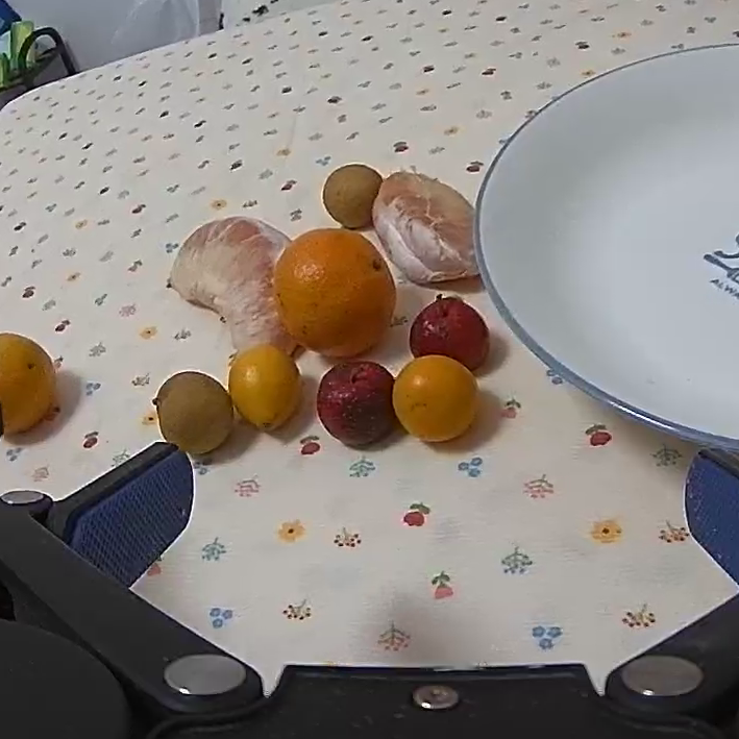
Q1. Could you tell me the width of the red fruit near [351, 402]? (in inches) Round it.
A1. 1 inch

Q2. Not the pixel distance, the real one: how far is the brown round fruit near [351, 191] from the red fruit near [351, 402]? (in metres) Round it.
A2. 0.11 metres

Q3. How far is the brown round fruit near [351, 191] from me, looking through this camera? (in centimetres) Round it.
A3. 32 centimetres

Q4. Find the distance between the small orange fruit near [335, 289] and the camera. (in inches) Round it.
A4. 10 inches

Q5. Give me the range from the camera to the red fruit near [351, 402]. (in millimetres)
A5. 227 millimetres

